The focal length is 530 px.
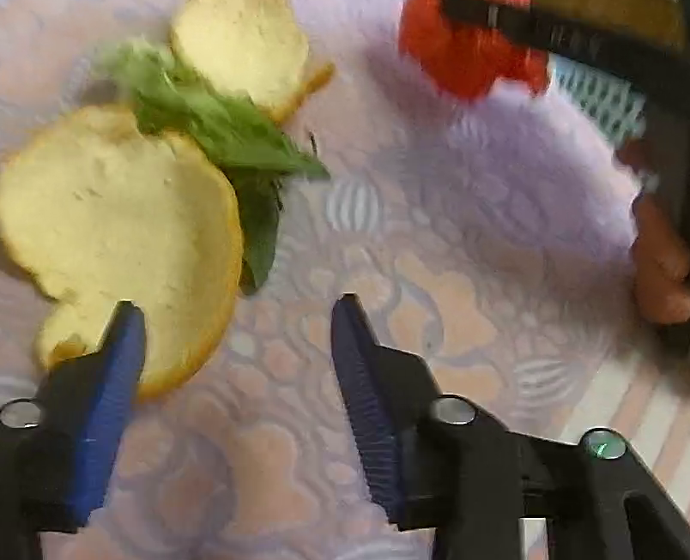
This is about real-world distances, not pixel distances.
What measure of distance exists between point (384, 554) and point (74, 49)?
0.843 feet

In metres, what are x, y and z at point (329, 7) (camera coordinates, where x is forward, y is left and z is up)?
(0.302, 0.005, 0.171)

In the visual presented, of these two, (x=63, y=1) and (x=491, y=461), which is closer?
(x=491, y=461)

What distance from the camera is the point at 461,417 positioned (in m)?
0.085

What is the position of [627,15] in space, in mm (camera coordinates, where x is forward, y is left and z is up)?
(527, -371, 299)

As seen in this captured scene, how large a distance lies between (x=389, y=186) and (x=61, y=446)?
0.612ft

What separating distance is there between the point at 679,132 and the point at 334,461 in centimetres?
18.6

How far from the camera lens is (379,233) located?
217 mm

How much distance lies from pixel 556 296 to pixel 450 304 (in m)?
0.060

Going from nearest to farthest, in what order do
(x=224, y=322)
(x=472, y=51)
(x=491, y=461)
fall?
(x=491, y=461) → (x=224, y=322) → (x=472, y=51)

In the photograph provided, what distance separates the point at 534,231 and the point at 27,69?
10.19 inches

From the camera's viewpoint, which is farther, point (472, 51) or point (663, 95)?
point (472, 51)

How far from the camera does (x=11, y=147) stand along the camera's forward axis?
0.177 metres

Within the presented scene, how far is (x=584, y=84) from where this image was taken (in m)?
0.573

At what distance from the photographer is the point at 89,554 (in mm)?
122

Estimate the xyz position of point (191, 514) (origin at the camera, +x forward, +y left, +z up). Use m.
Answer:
(0.139, 0.041, -0.071)

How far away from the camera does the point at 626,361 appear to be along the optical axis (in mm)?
226

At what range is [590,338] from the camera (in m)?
0.225

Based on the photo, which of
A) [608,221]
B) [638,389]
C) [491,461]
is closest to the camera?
[491,461]

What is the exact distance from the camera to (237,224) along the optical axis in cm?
15.7

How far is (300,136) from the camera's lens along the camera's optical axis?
0.757 ft

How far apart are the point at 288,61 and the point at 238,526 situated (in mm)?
199

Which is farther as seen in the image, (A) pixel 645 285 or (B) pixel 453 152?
(B) pixel 453 152
